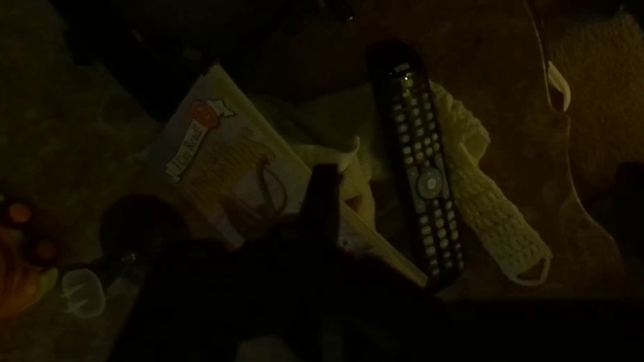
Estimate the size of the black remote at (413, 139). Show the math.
Actual span ≈ 20.7 cm
Edge pixels: (390, 40), (447, 284)
Apparent span = √((447 - 390)² + (284 - 40)²) = 251 px
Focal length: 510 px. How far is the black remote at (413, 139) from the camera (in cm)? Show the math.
Distance from the camera = focal length · actual span / apparent span = 510 · 20.7 / 251 = 42.1 cm
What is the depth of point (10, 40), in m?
0.482
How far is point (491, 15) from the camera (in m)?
0.421
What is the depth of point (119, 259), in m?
0.457
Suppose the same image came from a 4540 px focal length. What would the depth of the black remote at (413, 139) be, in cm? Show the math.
Distance from the camera = focal length · actual span / apparent span = 4540 · 20.7 / 251 = 374.4 cm
